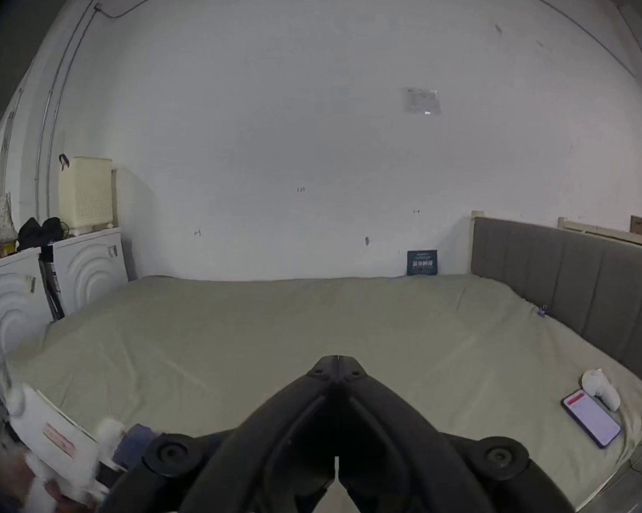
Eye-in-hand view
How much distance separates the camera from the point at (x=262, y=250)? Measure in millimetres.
Estimated at 1275 mm.
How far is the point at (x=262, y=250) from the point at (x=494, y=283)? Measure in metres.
It comes to 1.158 m.
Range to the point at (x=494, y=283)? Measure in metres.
0.824 m, roughly.
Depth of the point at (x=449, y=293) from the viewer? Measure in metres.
About 0.853 m.
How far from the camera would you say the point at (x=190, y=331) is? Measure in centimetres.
66.9 cm, roughly.
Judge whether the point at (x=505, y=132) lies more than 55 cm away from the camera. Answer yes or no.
Yes.
